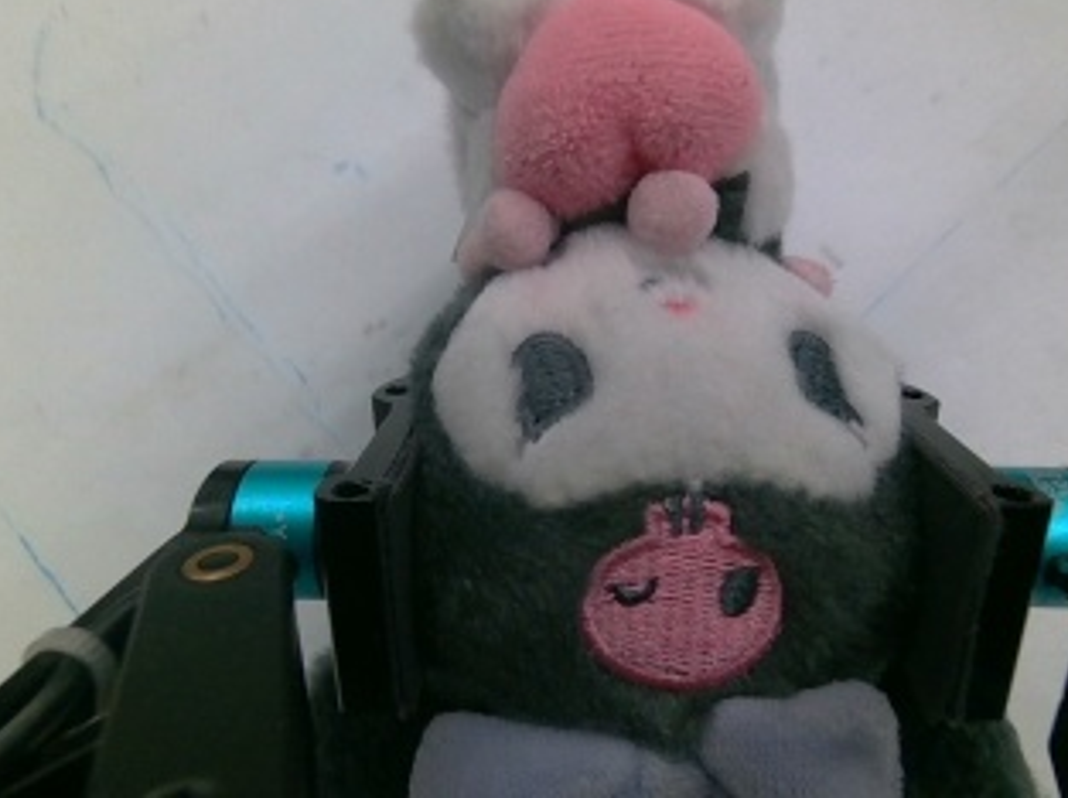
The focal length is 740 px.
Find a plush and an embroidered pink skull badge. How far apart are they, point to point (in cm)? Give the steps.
Plush: at (667, 533), depth: about 5.9 cm
Embroidered pink skull badge: at (687, 595), depth: about 5.9 cm
Difference across the image: about 0.5 cm
Depth difference = 5.9 - 5.9 = 0.0 cm
Straight-line distance = sqrt(difference across the image^2 + depth difference^2) = sqrt(0.5^2 + 0.0^2) = 0.5 cm
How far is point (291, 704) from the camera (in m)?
0.052
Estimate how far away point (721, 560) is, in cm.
5.9
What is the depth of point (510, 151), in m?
0.070
